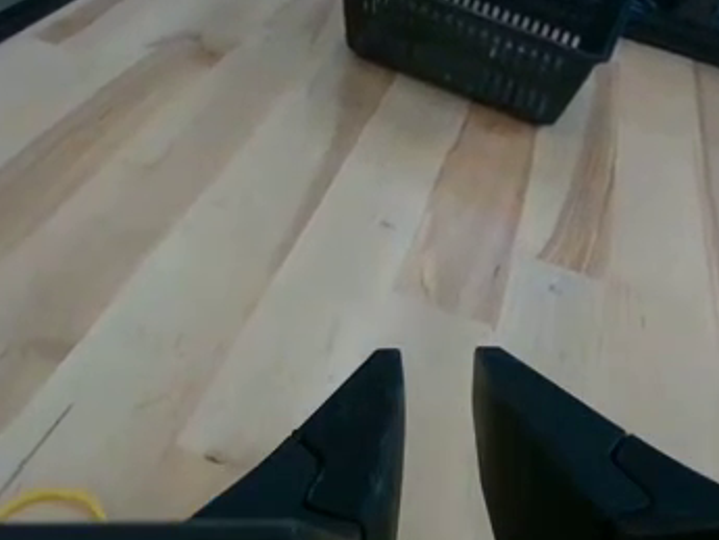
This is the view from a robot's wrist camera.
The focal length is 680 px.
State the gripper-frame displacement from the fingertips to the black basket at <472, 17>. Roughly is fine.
right by 3 cm, up by 5 cm, forward by 29 cm

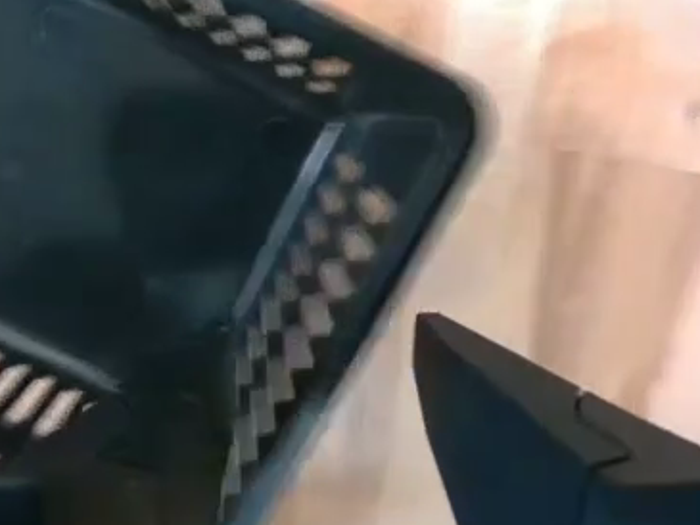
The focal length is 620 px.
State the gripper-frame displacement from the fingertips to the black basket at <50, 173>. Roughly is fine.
left by 6 cm, up by 2 cm, forward by 3 cm

